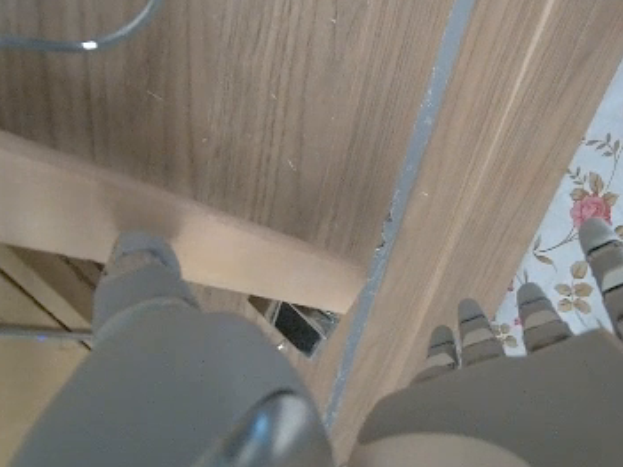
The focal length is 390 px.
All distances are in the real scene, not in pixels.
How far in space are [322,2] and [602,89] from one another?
0.362m

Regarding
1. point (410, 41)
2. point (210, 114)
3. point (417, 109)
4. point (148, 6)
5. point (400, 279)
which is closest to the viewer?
point (148, 6)

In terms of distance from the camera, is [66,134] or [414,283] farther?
[414,283]

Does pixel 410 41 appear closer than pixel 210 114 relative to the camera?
No

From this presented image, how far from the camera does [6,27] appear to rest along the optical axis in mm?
184

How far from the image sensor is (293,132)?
10.10 inches

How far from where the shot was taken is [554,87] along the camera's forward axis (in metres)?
0.356

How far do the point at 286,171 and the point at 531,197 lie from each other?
1.046ft

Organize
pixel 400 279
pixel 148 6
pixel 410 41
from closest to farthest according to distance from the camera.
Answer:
pixel 148 6 → pixel 410 41 → pixel 400 279

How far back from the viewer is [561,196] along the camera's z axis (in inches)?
17.64

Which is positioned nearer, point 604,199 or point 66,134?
point 66,134

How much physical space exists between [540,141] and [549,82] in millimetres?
59

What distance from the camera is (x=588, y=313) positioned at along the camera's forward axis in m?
0.423

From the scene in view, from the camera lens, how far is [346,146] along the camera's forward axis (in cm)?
27.9

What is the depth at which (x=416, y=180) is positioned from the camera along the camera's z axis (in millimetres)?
325

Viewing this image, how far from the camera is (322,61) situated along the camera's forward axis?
0.243 meters

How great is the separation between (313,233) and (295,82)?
3.96 inches

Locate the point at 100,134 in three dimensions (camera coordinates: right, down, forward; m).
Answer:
(-0.095, -0.042, 0.213)

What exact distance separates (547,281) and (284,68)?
425mm

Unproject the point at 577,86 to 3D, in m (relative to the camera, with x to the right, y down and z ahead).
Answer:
(0.276, -0.142, 0.371)

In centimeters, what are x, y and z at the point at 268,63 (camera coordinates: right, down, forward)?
(-2.0, -8.5, 23.1)

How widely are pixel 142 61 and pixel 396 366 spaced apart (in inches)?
14.87

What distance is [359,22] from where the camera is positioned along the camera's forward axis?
24.2 centimetres
